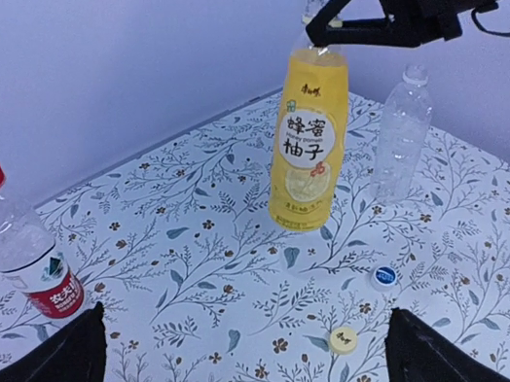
Which image half, left or right, should the arm drop a lid in so it is on the other side from the yellow cap at pixel (x=344, y=339)? left
If someone looks at this photo as it is, which side, right or left, should they search for the yellow cap at pixel (x=344, y=339)? right
